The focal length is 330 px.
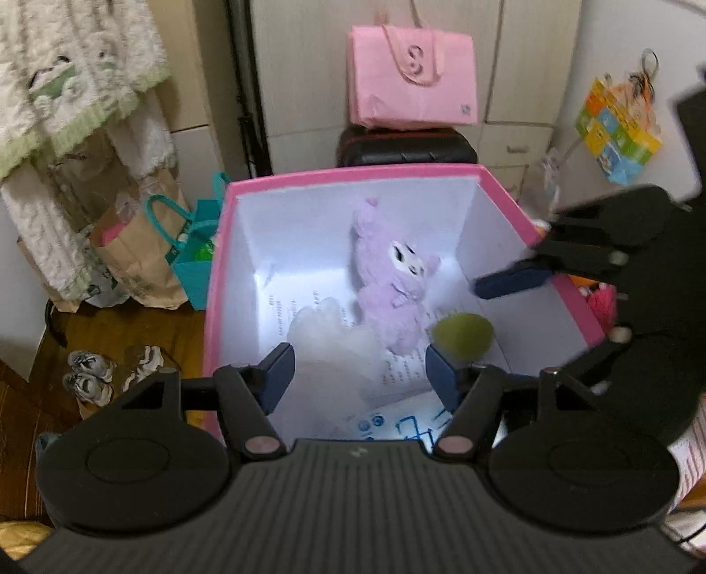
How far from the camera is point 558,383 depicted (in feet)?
0.268

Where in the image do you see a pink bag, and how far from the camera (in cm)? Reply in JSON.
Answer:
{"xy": [414, 79], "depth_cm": 68.1}

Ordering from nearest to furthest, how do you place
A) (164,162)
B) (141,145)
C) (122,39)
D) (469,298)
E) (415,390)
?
(415,390)
(469,298)
(122,39)
(141,145)
(164,162)

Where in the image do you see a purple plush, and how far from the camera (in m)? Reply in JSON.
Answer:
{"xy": [392, 287], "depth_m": 0.242}

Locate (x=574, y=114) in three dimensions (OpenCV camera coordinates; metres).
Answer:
(0.770, -0.559, 0.877)

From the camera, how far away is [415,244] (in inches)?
11.55

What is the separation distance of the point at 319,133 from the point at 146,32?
0.565 metres

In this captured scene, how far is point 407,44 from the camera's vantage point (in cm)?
64.6

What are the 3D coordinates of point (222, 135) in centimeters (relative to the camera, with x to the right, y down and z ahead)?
(-43.2, -43.8, 93.2)

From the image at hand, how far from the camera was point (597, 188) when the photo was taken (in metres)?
0.857

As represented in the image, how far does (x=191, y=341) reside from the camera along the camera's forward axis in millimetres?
956

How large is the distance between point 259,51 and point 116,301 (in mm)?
855

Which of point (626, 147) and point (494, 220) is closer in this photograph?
point (494, 220)

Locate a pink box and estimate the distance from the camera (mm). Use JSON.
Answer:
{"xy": [353, 172], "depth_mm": 236}

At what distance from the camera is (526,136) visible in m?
1.005

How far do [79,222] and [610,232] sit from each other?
1310 mm

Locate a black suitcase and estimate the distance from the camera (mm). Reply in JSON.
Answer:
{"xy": [406, 147], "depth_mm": 748}

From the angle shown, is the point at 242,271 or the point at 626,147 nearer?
the point at 242,271

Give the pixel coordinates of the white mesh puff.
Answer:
(326, 335)

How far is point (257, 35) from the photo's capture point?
614mm

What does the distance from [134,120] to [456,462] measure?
0.996 metres

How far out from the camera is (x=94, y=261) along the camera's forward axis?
720mm
